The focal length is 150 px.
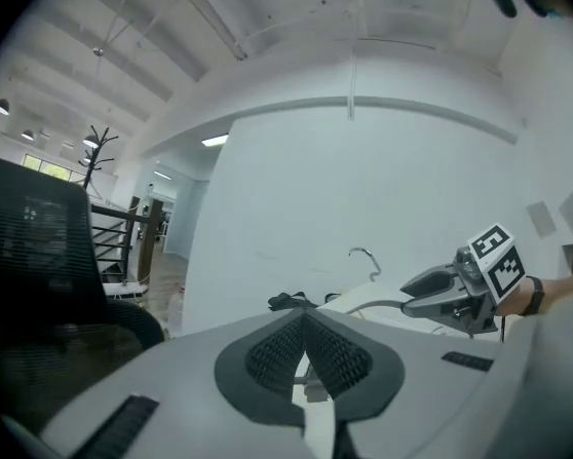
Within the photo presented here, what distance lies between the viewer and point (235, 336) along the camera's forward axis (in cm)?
6.8

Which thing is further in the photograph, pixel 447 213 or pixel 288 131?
pixel 288 131

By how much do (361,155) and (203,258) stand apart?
128.5 cm

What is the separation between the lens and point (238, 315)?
0.927 m

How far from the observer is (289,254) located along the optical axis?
0.855 meters

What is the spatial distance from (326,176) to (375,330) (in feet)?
2.857

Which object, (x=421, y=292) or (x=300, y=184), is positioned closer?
(x=421, y=292)

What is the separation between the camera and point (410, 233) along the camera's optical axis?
62.0 cm

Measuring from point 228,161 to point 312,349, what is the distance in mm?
1362

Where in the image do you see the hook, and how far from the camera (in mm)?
[372,258], 679 mm

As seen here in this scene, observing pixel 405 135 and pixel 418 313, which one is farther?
pixel 405 135

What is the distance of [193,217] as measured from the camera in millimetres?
4097

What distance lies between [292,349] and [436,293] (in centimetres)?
23.0

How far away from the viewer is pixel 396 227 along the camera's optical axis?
0.651 metres

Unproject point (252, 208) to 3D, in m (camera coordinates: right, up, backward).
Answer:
(-0.225, 0.133, -1.004)

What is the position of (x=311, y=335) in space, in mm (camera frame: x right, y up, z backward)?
(15, -69, -88)

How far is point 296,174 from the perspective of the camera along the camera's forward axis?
0.914m

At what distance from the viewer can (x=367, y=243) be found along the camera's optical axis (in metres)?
0.700
